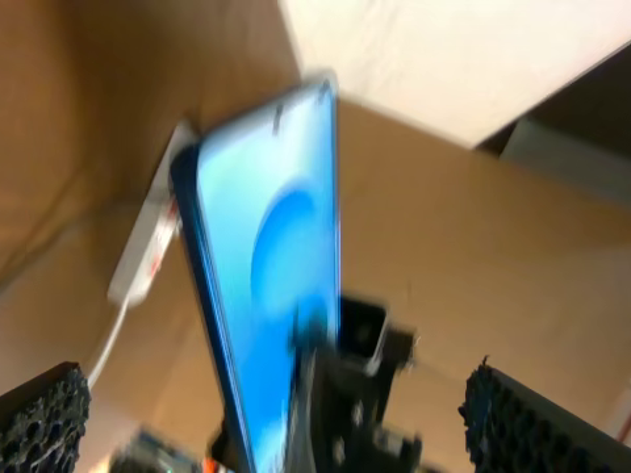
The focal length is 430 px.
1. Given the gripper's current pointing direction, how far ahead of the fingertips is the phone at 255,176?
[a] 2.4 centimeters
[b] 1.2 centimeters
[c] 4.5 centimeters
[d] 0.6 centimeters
[c] 4.5 centimeters
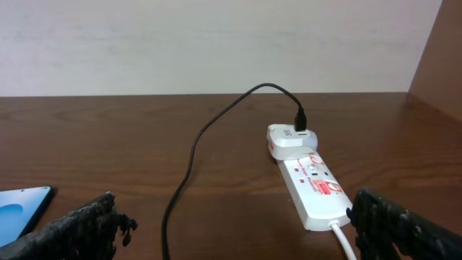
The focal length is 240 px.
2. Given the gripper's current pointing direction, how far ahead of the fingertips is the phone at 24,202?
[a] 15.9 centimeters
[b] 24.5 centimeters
[a] 15.9 centimeters
